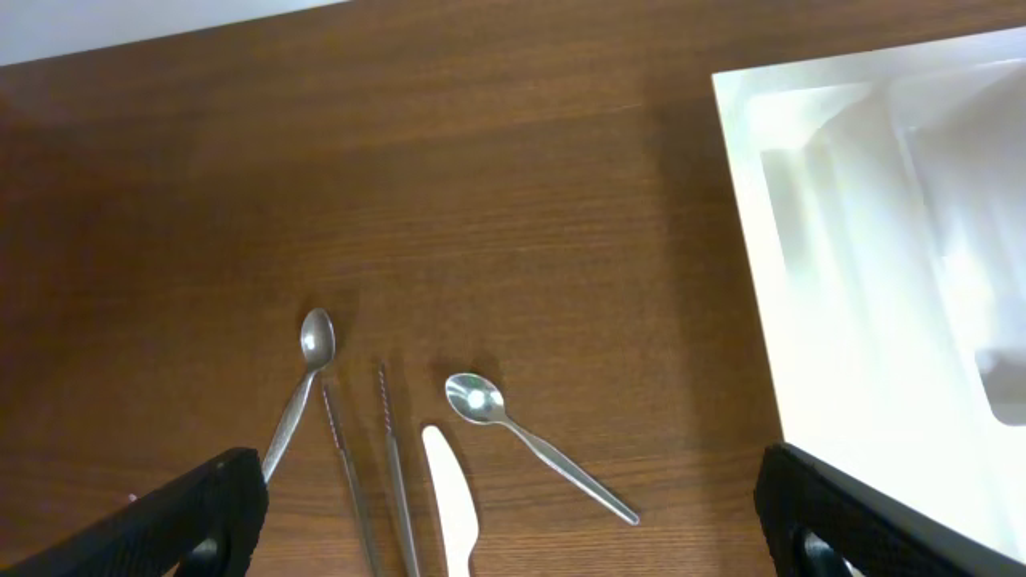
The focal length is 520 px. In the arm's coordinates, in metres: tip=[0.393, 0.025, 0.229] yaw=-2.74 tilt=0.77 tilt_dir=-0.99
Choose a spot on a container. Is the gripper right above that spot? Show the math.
Container: at (834, 241)
Spot straight below the gripper: (578, 457)
Offset right in the image ≈ 0.165 m
Offset up in the image ≈ 0.131 m
Image right, in the arm's axes = (cos(yaw), sin(yaw)) = (cos(-2.74), sin(-2.74)) = (-0.920, -0.391)
Image up, in the arm's axes = (-sin(yaw), cos(yaw)) = (0.391, -0.920)
Move = offset right × image right + offset up × image up = 0.165 × (-0.920, -0.391) + 0.131 × (0.391, -0.920) = (-0.101, -0.185) m
Target = tip + move = (0.393, 0.025) + (-0.101, -0.185) = (0.292, -0.160) m
Distance to move = √((-0.101)² + (-0.185)²) = 0.211 m
Lined up (within 0.02 m)? 0.211 ≥ 0.02, so no
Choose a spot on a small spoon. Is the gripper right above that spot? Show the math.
Small spoon: at (550, 455)
Spot straight below the gripper: (578, 457)
Offset right in the image ≈ -0.017 m
Offset up in the image ≈ 0.001 m
Image right, in the arm's axes = (cos(yaw), sin(yaw)) = (cos(-2.74), sin(-2.74)) = (-0.920, -0.391)
Image up, in the arm's axes = (-sin(yaw), cos(yaw)) = (0.391, -0.920)
Move = offset right × image right + offset up × image up = -0.017 × (-0.920, -0.391) + 0.001 × (0.391, -0.920) = (0.016, 0.006) m
Target = tip + move = (0.393, 0.025) + (0.016, 0.006) = (0.409, 0.031) m
Distance to move = √(0.016² + 0.006²) = 0.017 m
Lined up (within 0.02 m)? 0.017 < 0.02, so yes
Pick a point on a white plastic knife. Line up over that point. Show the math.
White plastic knife: at (452, 513)
Spot straight below the gripper: (578, 457)
Offset right in the image ≈ -0.078 m
Offset up in the image ≈ -0.034 m
Image right, in the arm's axes = (cos(yaw), sin(yaw)) = (cos(-2.74), sin(-2.74)) = (-0.920, -0.391)
Image up, in the arm's axes = (-sin(yaw), cos(yaw)) = (0.391, -0.920)
Move = offset right × image right + offset up × image up = -0.078 × (-0.920, -0.391) + (-0.034) × (0.391, -0.920) = (0.058, 0.062) m
Target = tip + move = (0.393, 0.025) + (0.058, 0.062) = (0.451, 0.087) m
Distance to move = √(0.058² + 0.062²) = 0.085 m
Already lined up (within 0.02 m)? 0.085 ≥ 0.02, so no
